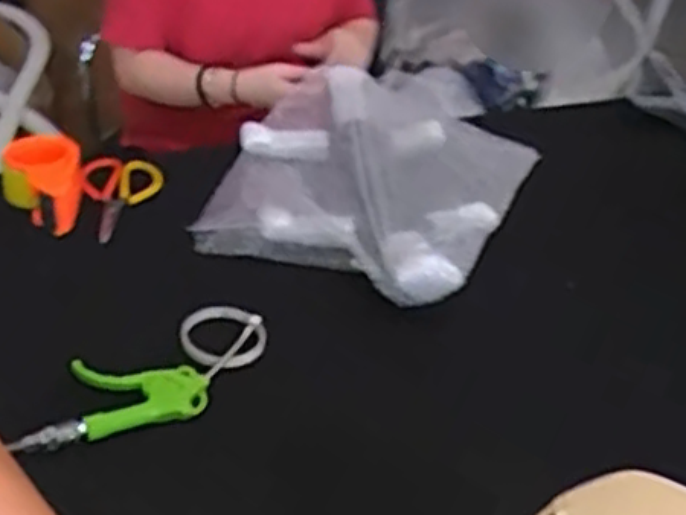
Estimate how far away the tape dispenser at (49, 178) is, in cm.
107.1
